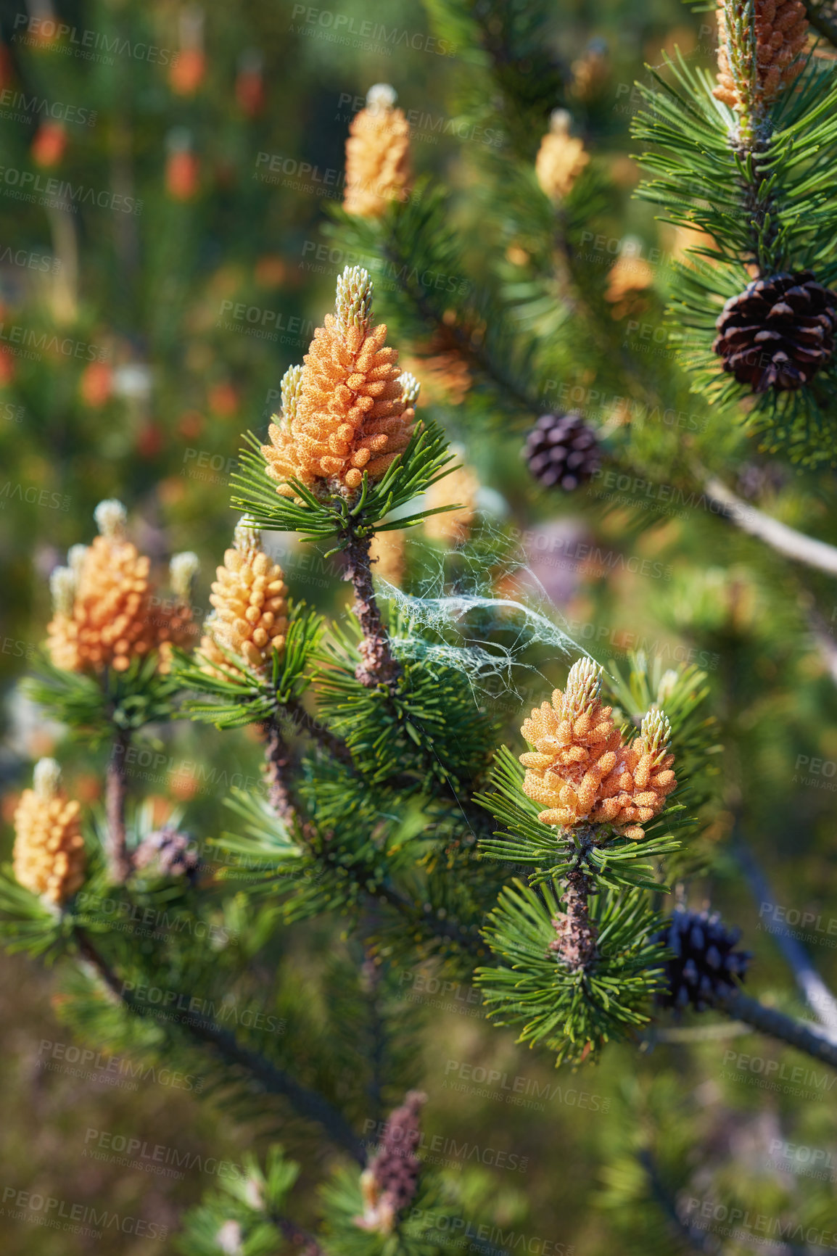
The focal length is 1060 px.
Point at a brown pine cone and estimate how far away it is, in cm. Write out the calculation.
Location: (562, 451)
Opposite edges: (552, 415), (571, 492)
Size in pixels = √((571 − 552)² + (492 − 415)²) = 79 px
Real size ≈ 2.5 cm
Depth = focal length × real size ÷ size in pixels = 1060 × 2.5 ÷ 79 = 33.5 cm
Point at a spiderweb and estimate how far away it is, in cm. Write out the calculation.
Location: (479, 616)
Opposite edges: (376, 578), (577, 655)
Size in pixels = √((577 − 376)² + (655 − 578)²) = 215 px
Real size ≈ 5.9 cm
Depth = focal length × real size ÷ size in pixels = 1060 × 5.9 ÷ 215 = 29.1 cm
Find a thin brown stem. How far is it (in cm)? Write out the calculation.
Location: (368, 618)
Opposite edges: (352, 530), (381, 684)
Size in pixels = √((381 − 352)² + (684 − 530)²) = 157 px
Real size ≈ 3.3 cm
Depth = focal length × real size ÷ size in pixels = 1060 × 3.3 ÷ 157 = 22.3 cm
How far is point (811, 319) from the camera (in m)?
0.244
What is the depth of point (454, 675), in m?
0.242
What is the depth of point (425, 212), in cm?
33.3
